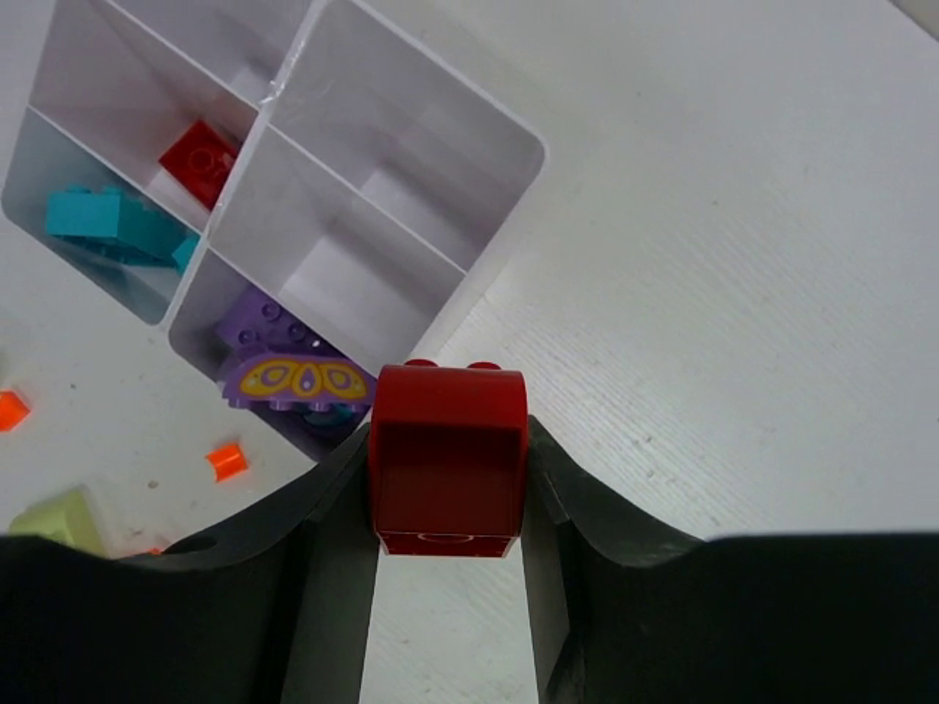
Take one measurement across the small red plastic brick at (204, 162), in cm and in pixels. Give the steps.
Actual size ≈ 3.2 cm
Edge pixels: (183, 185), (225, 140)
Size in pixels = √((225 − 183)² + (185 − 140)²) = 62 px
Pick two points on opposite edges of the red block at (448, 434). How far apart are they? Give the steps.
Actual size ≈ 4.2 cm
Edge pixels: (445, 555), (450, 369)
Size in pixels = √((450 − 445)² + (555 − 369)²) = 186 px
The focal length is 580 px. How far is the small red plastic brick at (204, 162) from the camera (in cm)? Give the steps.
Distance = focal length × actual size ÷ size in pixels = 580 × 3.2 ÷ 62 = 29.9 cm
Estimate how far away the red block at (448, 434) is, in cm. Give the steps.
Distance = focal length × actual size ÷ size in pixels = 580 × 4.2 ÷ 186 = 13.1 cm
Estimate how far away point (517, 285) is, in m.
0.322
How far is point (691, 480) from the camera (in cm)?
31.5
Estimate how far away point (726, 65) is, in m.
0.330
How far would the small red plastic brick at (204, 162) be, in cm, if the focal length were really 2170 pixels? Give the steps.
Distance = focal length × actual size ÷ size in pixels = 2170 × 3.2 ÷ 62 = 112.0 cm
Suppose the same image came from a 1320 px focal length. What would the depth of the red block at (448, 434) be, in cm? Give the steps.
Distance = focal length × actual size ÷ size in pixels = 1320 × 4.2 ÷ 186 = 29.8 cm
